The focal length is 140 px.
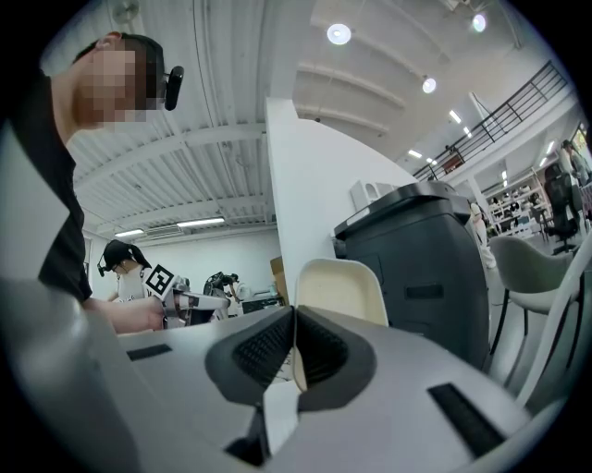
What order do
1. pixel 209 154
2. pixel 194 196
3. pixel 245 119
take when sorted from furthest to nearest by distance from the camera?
pixel 194 196 > pixel 209 154 > pixel 245 119

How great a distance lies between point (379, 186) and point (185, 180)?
11.007 ft

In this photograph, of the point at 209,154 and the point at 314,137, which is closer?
the point at 209,154

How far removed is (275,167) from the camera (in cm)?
73.7

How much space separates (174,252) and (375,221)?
5247mm

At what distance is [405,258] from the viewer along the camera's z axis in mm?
382

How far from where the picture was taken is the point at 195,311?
252 millimetres

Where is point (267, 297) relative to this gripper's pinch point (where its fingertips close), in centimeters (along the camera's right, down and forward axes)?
(-39.8, 72.3, 164.1)

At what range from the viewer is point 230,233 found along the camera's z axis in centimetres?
406.2

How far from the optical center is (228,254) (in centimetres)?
398.7

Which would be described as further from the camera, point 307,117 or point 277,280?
point 307,117

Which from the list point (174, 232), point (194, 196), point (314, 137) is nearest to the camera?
point (314, 137)

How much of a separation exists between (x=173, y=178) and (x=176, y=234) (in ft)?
8.06

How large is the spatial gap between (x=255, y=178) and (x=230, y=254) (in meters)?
2.55

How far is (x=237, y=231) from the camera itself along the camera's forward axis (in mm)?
4085

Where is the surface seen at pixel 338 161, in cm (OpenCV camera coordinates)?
(66.7, -130.3, 211.3)

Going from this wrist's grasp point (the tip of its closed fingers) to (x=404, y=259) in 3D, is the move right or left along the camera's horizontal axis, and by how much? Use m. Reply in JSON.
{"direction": "right", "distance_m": 0.351}

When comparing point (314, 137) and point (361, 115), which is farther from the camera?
point (361, 115)

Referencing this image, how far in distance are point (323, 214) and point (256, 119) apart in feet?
5.41

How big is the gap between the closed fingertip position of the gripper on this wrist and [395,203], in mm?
432

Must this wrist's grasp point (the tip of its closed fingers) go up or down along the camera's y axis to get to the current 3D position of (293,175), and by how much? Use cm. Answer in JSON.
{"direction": "up", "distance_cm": 40.9}

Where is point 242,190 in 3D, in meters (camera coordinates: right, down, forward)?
(-1.188, -1.030, 2.781)

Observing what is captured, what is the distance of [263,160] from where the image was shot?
1816 millimetres

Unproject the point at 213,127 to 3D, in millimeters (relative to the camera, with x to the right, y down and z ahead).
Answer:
(-1058, -1381, 1300)

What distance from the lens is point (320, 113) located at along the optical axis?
3650 mm

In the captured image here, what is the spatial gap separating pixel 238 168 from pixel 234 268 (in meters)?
2.90

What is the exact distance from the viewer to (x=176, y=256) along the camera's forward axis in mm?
3544
